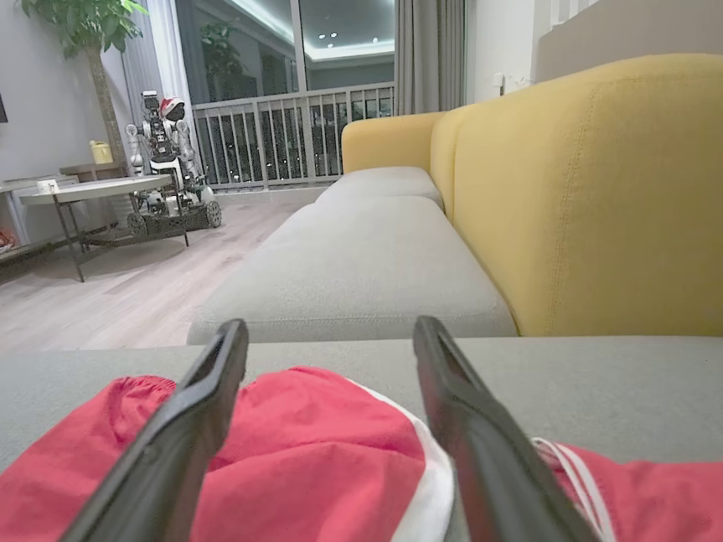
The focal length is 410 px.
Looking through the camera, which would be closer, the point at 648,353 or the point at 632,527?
the point at 632,527

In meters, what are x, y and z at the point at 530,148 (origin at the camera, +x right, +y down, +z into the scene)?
(0.259, -0.188, 0.671)

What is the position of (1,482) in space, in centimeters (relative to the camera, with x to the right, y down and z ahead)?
(-25.1, 14.7, 25.2)

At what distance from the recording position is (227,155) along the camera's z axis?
4.231 m

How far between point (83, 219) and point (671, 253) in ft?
11.627

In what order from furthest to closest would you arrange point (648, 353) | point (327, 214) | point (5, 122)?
point (5, 122) → point (327, 214) → point (648, 353)

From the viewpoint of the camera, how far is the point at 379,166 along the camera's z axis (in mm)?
2943

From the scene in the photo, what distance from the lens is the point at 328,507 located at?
0.223 m

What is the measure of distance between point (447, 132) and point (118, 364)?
1694 millimetres

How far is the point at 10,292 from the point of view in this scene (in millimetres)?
1962

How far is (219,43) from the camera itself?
3.999 m

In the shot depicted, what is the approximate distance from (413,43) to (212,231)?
88.99 inches

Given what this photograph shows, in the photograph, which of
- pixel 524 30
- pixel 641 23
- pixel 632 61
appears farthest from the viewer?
pixel 524 30

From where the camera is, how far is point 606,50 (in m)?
1.134

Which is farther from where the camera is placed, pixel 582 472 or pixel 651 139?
pixel 651 139

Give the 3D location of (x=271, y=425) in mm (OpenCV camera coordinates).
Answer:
(-63, 108, 279)

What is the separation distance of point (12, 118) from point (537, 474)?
353.6cm

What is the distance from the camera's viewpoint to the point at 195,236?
2.918 metres

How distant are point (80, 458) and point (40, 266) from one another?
110.07 inches

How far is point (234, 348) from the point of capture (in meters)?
0.094

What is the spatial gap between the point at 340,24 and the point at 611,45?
3.232 meters

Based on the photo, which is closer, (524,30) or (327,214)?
(327,214)
